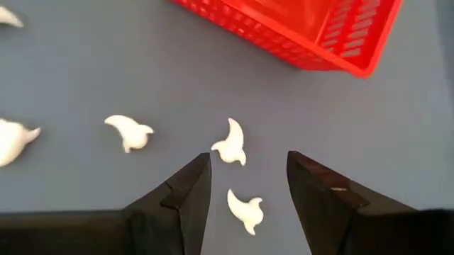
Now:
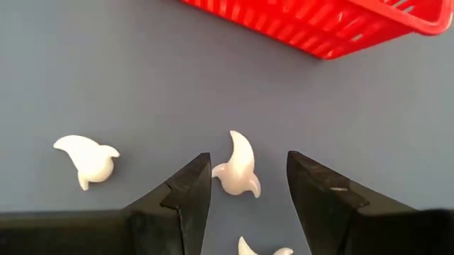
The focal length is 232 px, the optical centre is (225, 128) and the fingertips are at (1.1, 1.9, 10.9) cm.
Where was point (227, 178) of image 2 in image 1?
[224, 151]
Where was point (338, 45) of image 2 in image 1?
[308, 64]
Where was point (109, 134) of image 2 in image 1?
[144, 115]
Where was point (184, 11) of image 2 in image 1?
[193, 19]
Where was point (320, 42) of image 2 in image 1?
[292, 57]
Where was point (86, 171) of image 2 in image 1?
[129, 140]
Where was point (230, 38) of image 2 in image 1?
[229, 45]
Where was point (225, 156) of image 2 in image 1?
[223, 136]
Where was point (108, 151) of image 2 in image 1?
[145, 129]
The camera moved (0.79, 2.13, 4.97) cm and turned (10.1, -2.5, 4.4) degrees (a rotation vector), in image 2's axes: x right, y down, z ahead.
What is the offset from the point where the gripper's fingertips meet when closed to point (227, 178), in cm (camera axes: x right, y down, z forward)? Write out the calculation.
Same point in image 1: (224, 151)
Lens distortion: small
With the camera's turn undone = (224, 151) rotated by (-10.1, 2.5, -4.4) degrees = (238, 193)
Disparity in y = 193 - 178 = 15 px
Pixels from centre = 193 - 128 = 65 px
Depth = (focal length * move down - pixels from centre * move ahead) / disparity = (232 * 2.13 - 65 * 4.97) / 15 = (494.16 - 323.05) / 15 = 171.11 / 15 = 11.4 cm
Right of the camera = (x - centre x) * depth / focal length = (227 - 225) * 11.4 / 232 = 0.1 cm
Down from the camera = (y - centre y) * depth / focal length = (178 - 128) * 11.4 / 232 = 2.5 cm
From the fingertips = (right, down, depth) - fingertips = (0.1, 2.5, 11.4) - (1.1, 1.9, 10.9) = (-1.0, 0.6, 0.5) cm
Between the fingers? yes
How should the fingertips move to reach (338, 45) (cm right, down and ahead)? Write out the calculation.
Same point in image 1: (308, 64)
Lens distortion: small
With the camera's turn undone = (308, 64) rotated by (-10.1, 2.5, -4.4) degrees = (313, 99)
Disparity in y = 99 - 45 = 54 px
Pixels from centre = 99 - 128 = -29 px
Depth = (focal length * move down - pixels from centre * move ahead) / disparity = (232 * 2.13 - (-29) * 4.97) / 54 = (494.16 - (-144.13)) / 54 = 638.29 / 54 = 11.8 cm
Right of the camera = (x - centre x) * depth / focal length = (338 - 225) * 11.8 / 232 = 5.7 cm
Down from the camera = (y - centre y) * depth / focal length = (45 - 128) * 11.8 / 232 = -4.2 cm
From the fingertips = (right, down, depth) - fingertips = (5.7, -4.2, 11.8) - (1.1, 1.9, 10.9) = (4.6, -6.1, 0.9) cm
Between the fingers? no
